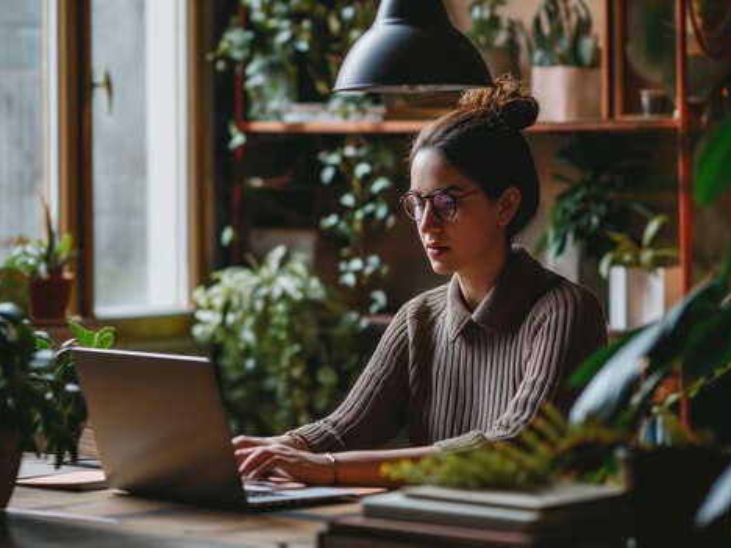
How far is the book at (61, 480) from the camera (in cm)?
263.5
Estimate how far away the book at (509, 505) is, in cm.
181.0
